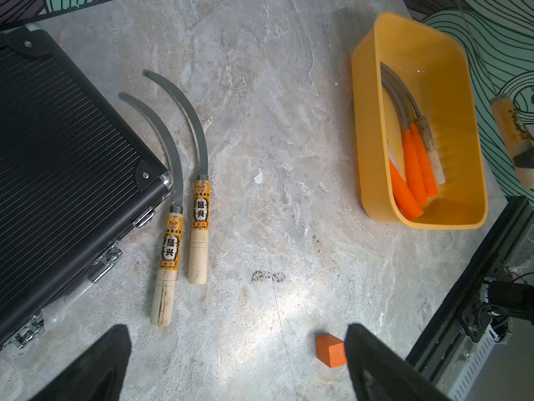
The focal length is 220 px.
Is the gripper to the right or left of the black ribbed latched case near x=41, y=178 in the image? right
To reach the black ribbed latched case near x=41, y=178, does the small orange cube near x=330, y=350 need to go left or right, judging by the image? left
Relative to where the small orange cube near x=330, y=350 is in the frame, is the black ribbed latched case near x=41, y=178 up or down? up
